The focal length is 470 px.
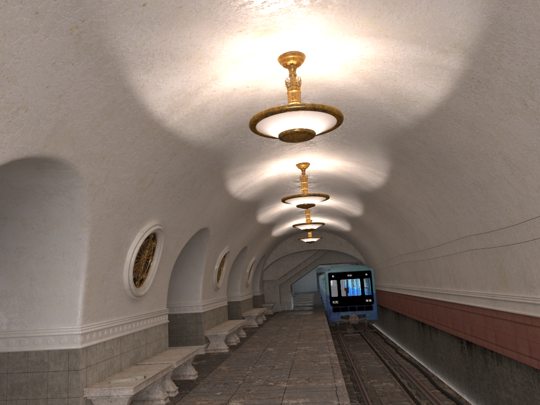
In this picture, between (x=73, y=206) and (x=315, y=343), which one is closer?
(x=73, y=206)

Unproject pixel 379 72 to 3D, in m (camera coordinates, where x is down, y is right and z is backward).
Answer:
(-1.47, 1.23, -5.27)

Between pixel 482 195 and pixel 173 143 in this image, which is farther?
pixel 482 195

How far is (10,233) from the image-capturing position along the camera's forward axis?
5469 millimetres

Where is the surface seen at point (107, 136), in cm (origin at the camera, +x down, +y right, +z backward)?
(-68, -166, -477)

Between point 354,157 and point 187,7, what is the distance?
5632mm

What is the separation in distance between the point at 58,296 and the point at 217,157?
3.14m

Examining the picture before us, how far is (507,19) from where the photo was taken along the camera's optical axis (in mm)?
3592

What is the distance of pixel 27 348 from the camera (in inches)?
217

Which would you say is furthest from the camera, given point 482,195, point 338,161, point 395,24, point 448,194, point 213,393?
point 338,161

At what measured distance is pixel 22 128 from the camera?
3700 mm

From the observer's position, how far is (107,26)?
3588 mm

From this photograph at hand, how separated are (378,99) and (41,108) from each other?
398 cm

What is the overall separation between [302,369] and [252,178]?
3902mm

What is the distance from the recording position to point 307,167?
9801mm

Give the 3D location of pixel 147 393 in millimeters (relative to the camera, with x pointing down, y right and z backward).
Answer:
(2706, -1733, -6638)

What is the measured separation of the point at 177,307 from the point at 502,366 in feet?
23.5

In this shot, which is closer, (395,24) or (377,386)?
(395,24)

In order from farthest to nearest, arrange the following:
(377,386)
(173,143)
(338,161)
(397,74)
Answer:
(377,386) > (338,161) > (173,143) > (397,74)

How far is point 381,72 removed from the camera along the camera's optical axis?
5264 mm

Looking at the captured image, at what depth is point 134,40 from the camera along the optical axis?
12.8 feet

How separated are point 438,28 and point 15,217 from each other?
4.86 metres

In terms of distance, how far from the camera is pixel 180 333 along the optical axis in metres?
11.3
